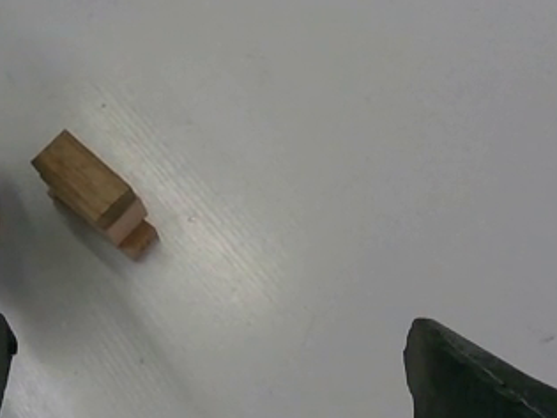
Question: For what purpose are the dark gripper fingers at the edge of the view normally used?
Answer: They are normally used to grasp and hold objects.

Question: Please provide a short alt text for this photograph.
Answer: Brown wooden blocks lie stacked on a pale surface, with dark gripper fingers visible at the lower edge.

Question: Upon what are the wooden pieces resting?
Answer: On a pale, whitish surface

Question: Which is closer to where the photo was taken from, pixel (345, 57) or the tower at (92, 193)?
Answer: The tower at (92, 193).

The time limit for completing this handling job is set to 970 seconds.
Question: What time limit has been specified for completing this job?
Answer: The specified time limit is 970 seconds.

